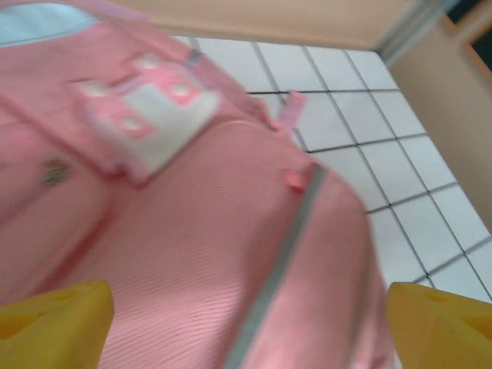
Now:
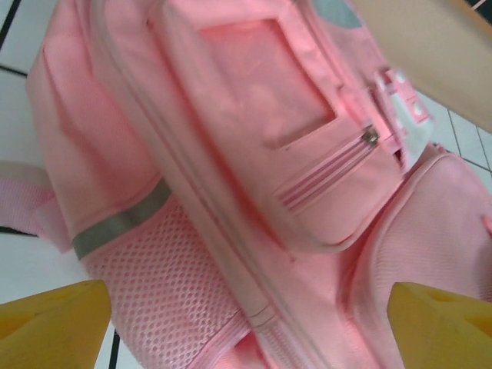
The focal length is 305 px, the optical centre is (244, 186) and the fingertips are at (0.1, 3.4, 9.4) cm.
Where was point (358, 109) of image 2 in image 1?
[35, 145]
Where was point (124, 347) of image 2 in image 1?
out of view
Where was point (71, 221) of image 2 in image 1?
out of view
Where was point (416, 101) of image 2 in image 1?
[175, 82]
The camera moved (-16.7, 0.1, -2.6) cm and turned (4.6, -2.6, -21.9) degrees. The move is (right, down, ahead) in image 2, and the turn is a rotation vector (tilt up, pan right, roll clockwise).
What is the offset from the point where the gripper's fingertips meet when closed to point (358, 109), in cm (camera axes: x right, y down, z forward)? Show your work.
Same point in image 1: (35, 145)
Lens distortion: small
Corrected for the turn = (35, 145) rotated by (-4.6, 2.6, 21.9) degrees = (82, 101)
Shift in x = 82 - 358 = -276 px
Pixels from centre = 82 - 244 = -162 px
Depth = (focal length · move right - pixels from centre · move ahead) / shift = (305 · (-16.7) - (-162) · (-2.6)) / (-276) = (-5093.5 - 421.2) / (-276) = -5514.7 / (-276) = 20.0 cm
Right of the camera = (x - centre x) · depth / focal length = (358 - 244) · 20.0 / 305 = 7.5 cm
Down from the camera = (y - centre y) · depth / focal length = (109 - 186) · 20.0 / 305 = -5.0 cm
From the fingertips = (right, down, depth) - fingertips = (7.5, -5.0, 20.0) - (0.1, 3.4, 9.4) = (7.4, -8.4, 10.6) cm
Would closing now pinch that exact spot? no
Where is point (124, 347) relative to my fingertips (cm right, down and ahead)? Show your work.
Same point in image 1: out of view, so can't triangulate
Depth ≈ 17.7 cm
Right of the camera = (x - centre x) · depth / focal length = (124 - 244) · 17.7 / 305 = -7.0 cm
Down from the camera = (y - centre y) · depth / focal length = (347 - 186) · 17.7 / 305 = 9.3 cm
From the fingertips = (right, down, depth) - fingertips = (-7.0, 9.3, 17.7) - (0.1, 3.4, 9.4) = (-7.1, 5.9, 8.3) cm
Would closing now pinch that exact spot? no
